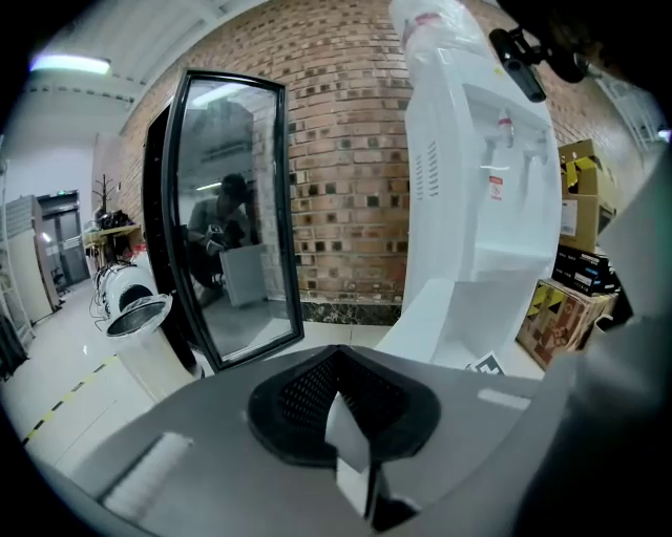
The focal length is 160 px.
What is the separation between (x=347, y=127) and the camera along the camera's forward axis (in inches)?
20.16

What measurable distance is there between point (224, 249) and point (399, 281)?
0.670 metres

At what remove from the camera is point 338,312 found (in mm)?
741

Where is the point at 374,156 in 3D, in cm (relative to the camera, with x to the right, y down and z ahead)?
(15.1, -42.8, 53.2)

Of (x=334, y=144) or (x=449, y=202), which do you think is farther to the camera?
(x=334, y=144)

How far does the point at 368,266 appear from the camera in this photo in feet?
2.183

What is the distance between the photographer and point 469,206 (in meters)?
0.189

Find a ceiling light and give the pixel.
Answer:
(68, 65)

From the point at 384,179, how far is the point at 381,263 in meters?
0.339

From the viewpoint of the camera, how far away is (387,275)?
65.9 cm

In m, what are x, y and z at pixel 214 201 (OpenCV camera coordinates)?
(-0.349, -0.189, 0.375)

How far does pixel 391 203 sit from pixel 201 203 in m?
0.638

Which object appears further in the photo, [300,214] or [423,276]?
[300,214]

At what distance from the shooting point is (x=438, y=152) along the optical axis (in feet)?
0.765

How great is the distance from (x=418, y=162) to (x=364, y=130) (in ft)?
1.088

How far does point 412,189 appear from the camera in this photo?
41.1 cm

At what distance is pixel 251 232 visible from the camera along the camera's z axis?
1.557 ft

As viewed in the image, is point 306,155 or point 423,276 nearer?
point 423,276
